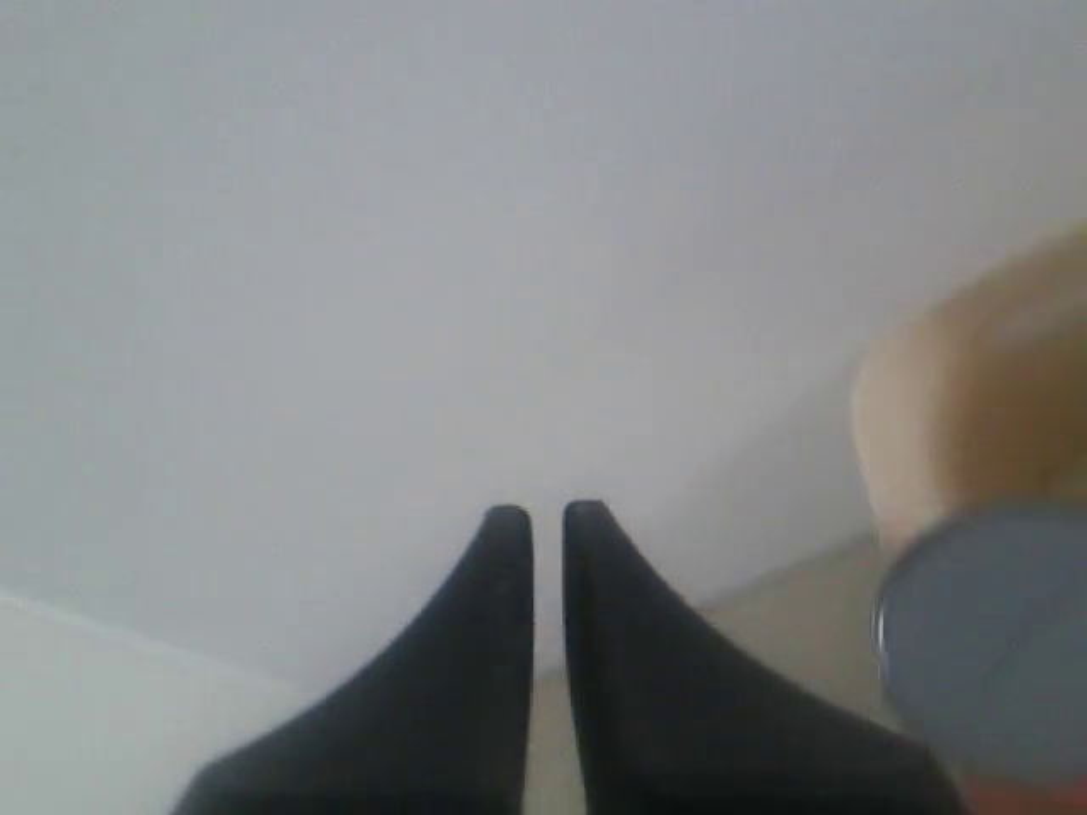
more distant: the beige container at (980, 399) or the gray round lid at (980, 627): The beige container.
